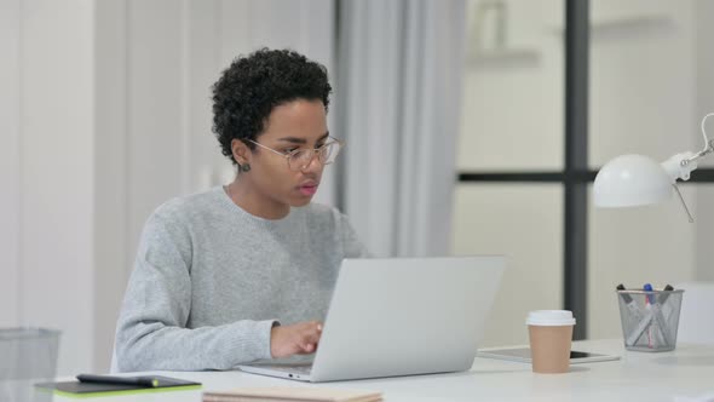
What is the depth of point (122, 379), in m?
1.525
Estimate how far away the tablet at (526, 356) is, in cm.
212.1
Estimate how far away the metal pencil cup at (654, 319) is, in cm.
225.8
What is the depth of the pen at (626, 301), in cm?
226.4
